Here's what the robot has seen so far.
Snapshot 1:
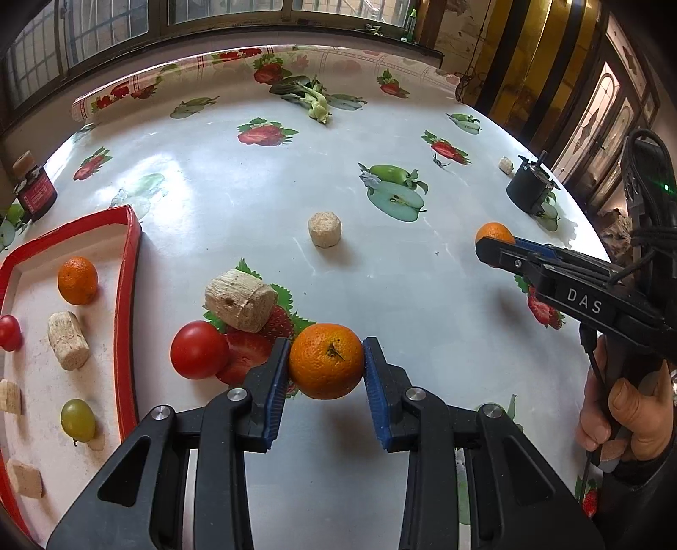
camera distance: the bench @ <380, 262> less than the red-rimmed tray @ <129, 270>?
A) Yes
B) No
B
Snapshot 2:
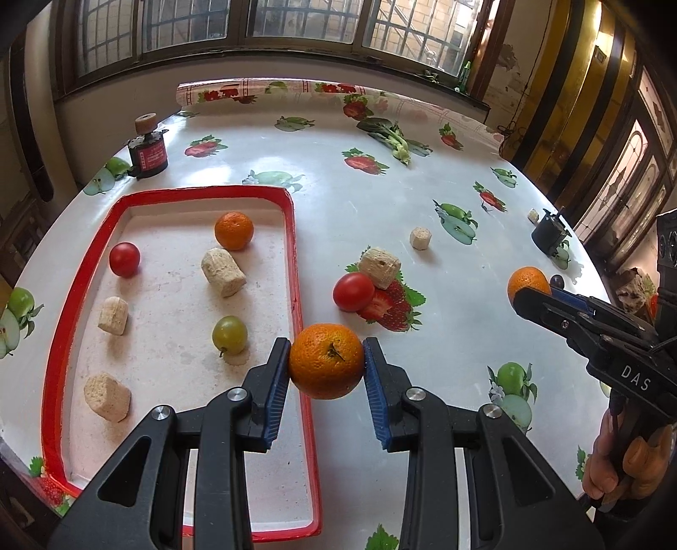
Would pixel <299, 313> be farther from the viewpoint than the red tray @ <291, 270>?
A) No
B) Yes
A
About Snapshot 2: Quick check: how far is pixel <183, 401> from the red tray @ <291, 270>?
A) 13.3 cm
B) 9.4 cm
A
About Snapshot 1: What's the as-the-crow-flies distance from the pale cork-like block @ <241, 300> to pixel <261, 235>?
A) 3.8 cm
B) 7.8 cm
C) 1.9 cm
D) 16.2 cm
B
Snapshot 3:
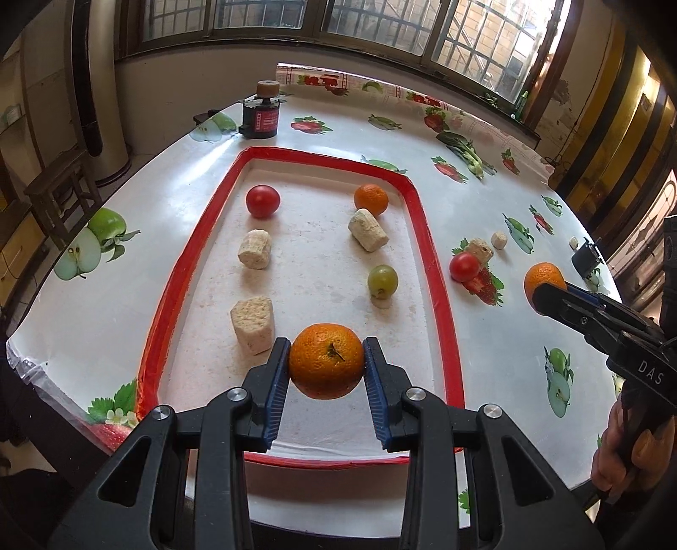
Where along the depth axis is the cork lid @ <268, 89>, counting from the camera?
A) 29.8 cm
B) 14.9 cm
A
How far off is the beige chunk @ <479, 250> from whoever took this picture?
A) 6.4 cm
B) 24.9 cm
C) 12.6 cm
B
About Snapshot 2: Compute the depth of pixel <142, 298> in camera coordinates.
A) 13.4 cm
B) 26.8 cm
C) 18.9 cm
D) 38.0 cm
C
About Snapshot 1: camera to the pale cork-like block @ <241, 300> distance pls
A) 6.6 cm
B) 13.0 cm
B
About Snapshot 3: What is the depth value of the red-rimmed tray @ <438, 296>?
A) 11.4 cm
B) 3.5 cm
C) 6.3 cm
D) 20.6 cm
D
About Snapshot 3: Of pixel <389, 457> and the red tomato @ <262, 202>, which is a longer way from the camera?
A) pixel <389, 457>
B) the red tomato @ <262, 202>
B
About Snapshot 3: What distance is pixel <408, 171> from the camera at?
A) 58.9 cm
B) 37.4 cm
B
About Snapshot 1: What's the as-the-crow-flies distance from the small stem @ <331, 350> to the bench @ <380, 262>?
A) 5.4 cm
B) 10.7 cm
B
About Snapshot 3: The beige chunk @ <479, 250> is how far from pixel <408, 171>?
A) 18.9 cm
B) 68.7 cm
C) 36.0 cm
A
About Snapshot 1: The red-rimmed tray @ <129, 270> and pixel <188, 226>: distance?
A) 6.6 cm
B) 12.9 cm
A
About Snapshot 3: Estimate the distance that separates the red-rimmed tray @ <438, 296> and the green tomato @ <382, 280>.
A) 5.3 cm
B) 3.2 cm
A
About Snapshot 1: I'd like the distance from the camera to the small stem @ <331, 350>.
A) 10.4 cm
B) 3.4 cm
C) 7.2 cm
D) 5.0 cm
A
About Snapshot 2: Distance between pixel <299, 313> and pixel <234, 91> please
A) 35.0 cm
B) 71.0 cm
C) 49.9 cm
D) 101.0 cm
C
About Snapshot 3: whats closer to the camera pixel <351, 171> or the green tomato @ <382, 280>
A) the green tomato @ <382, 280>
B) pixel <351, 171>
A
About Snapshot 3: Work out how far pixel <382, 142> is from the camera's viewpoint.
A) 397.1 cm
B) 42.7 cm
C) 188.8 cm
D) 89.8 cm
B
